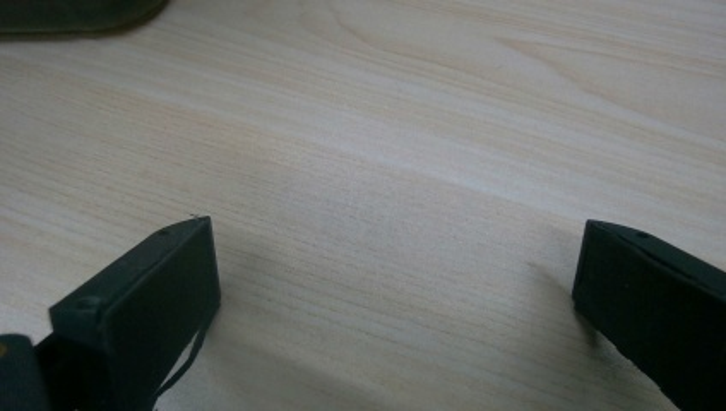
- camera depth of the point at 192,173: 11.5cm
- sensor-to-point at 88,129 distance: 12.2cm
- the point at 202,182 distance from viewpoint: 11.3cm
